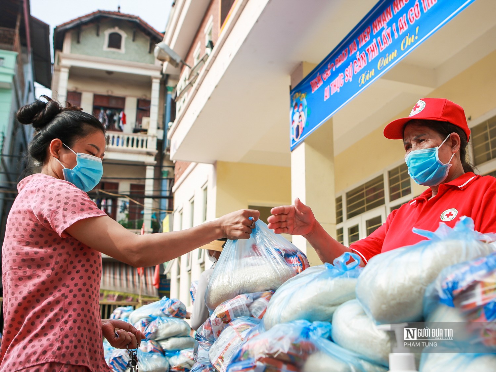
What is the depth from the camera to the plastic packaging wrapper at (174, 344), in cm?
533.2
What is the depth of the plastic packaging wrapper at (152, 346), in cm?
518.8
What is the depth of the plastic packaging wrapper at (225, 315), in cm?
193.8
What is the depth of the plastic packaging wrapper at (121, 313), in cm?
673.4
